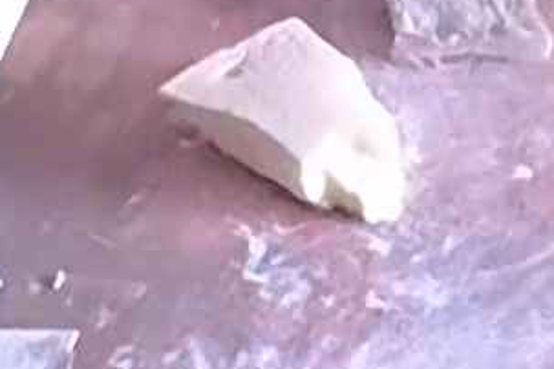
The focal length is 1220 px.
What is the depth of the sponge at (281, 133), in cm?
71.1
